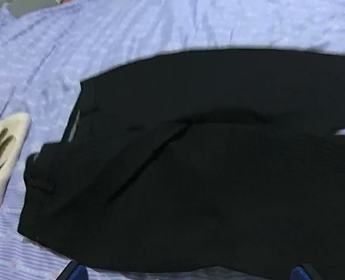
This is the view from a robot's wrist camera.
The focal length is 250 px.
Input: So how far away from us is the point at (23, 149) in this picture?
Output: ~0.503 m
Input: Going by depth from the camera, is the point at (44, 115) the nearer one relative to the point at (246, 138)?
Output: no
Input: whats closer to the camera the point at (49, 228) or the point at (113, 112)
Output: the point at (49, 228)
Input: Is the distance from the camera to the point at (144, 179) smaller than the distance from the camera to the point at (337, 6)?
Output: yes
